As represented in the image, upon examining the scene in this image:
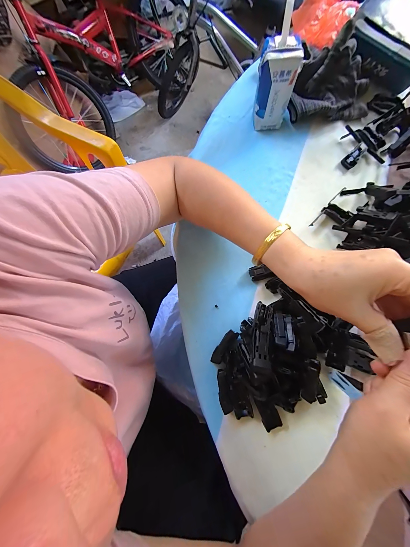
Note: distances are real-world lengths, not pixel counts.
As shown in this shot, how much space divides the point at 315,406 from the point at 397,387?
0.12 metres

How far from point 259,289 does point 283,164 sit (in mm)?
216

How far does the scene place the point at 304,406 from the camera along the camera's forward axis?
254 mm

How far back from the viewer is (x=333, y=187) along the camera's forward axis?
329 millimetres

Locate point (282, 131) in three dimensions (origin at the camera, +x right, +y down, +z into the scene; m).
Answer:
(0.133, -0.245, 0.362)

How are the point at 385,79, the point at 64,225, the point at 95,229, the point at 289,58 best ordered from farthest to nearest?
the point at 385,79 → the point at 289,58 → the point at 95,229 → the point at 64,225

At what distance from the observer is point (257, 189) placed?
335 millimetres

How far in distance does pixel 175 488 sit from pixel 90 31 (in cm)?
196.6

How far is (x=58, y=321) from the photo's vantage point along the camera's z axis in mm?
184

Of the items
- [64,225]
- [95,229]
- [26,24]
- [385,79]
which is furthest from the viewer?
[26,24]

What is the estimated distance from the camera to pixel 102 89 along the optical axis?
4.629ft

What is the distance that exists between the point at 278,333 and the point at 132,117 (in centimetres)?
179.8

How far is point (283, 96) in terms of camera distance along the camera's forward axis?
1.015 feet

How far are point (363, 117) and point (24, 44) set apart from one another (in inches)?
61.87

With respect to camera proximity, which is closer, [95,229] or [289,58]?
[95,229]

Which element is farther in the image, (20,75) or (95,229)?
(20,75)

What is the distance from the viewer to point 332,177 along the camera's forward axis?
1.102ft

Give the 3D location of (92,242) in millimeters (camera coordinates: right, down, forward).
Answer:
(-107, -29, 198)

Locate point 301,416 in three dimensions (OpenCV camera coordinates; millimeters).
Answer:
(116, 171, 251)

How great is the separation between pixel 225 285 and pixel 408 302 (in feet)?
0.62

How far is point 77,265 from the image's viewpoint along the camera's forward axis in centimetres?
19.0

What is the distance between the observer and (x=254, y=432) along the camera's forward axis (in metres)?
0.26

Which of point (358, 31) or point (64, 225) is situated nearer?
point (64, 225)
